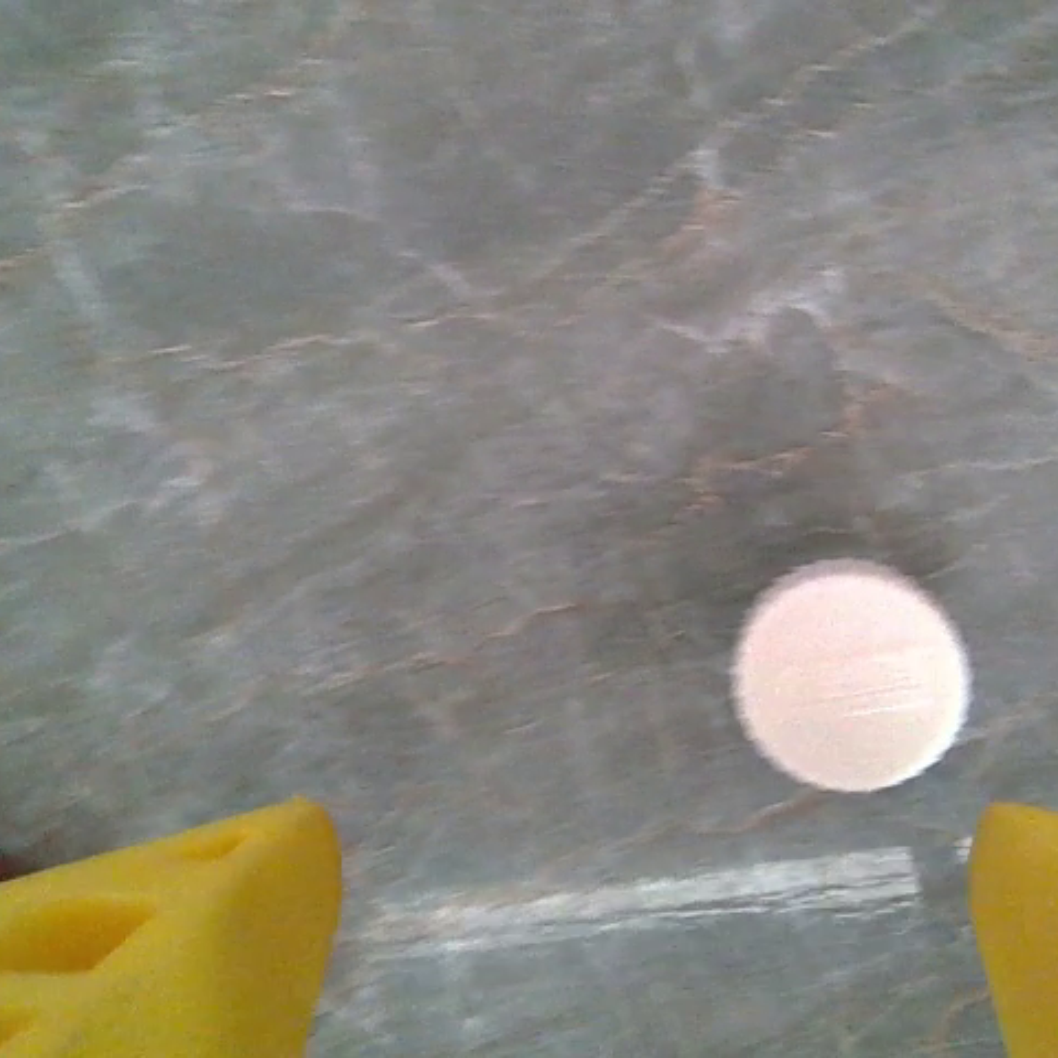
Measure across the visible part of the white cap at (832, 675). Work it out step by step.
Actual span: about 4.1 cm
Edge pixels: (732, 675), (968, 675)
Span in pixels = 968 - 732 = 236 px
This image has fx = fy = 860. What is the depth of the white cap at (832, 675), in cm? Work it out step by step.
Distance = focal length * actual span / span in pixels = 860 * 4.1 / 236 = 14.9 cm
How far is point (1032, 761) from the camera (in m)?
0.17
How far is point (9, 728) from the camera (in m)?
0.20
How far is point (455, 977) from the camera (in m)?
0.19
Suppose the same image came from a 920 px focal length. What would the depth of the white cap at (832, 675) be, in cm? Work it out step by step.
Distance = focal length * actual span / span in pixels = 920 * 4.1 / 236 = 16.0 cm
